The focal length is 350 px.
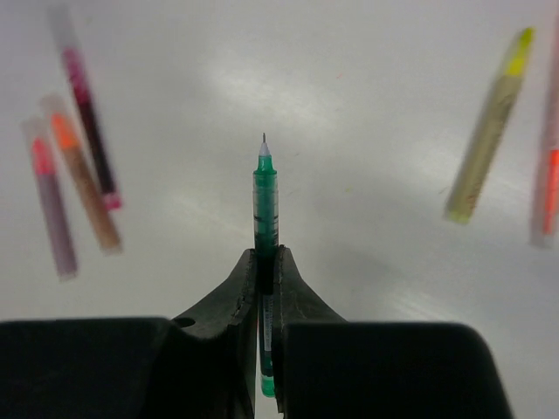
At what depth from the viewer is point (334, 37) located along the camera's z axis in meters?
0.197

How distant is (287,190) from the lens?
215mm

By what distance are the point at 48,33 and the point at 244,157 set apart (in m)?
0.164

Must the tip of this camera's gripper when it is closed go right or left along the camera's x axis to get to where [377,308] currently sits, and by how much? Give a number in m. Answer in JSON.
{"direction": "right", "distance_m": 0.065}

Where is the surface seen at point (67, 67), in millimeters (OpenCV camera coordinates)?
(-146, -99, 234)

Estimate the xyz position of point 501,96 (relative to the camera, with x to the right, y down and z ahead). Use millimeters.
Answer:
(117, -61, 181)

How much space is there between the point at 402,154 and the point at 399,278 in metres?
0.075

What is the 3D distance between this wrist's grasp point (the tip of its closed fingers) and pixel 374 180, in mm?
89

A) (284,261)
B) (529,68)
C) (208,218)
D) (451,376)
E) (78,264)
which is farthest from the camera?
(78,264)

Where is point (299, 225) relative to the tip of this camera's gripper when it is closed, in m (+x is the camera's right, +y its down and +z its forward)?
(0.016, -0.011, 0.068)

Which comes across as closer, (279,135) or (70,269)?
(279,135)

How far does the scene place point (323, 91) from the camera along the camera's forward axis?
20.2 cm

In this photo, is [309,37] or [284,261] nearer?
[284,261]

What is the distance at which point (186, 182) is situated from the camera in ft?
0.751

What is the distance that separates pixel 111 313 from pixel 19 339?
25.4 centimetres

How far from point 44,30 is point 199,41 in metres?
0.115

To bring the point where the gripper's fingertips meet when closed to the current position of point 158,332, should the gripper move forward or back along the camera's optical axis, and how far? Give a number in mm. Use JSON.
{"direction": "back", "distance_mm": 116}

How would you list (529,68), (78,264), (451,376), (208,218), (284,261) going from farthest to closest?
1. (78,264)
2. (208,218)
3. (529,68)
4. (284,261)
5. (451,376)

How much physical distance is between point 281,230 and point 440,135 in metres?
0.108

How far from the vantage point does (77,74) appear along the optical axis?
23.3 cm

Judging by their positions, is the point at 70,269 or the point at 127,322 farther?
the point at 70,269

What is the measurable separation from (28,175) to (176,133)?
12.6 centimetres

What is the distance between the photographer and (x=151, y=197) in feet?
0.774

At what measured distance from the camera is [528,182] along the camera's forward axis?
0.610 feet

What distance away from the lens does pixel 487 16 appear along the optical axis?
179mm

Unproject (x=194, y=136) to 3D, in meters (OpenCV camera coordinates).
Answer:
(-0.056, -0.049, 0.223)

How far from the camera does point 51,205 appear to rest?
0.250 metres
